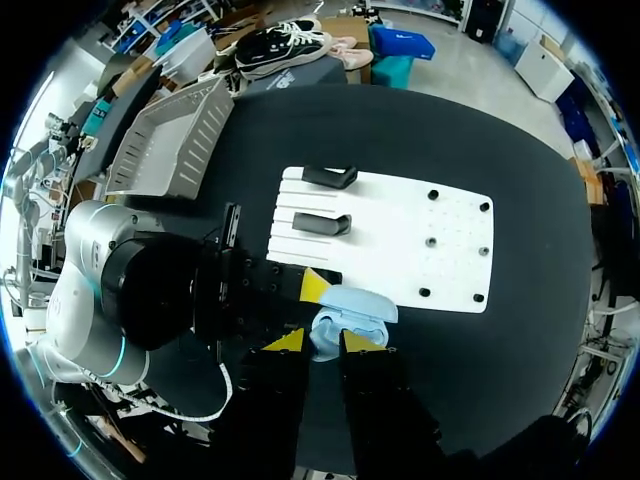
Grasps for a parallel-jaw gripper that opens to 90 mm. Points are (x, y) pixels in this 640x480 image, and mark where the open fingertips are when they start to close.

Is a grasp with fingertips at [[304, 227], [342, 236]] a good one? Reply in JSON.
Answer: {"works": false, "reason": "too_narrow"}

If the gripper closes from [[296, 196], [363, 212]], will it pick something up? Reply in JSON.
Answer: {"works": false, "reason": "slips"}

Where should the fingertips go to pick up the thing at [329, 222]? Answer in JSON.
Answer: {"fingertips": [[321, 245], [325, 210]]}

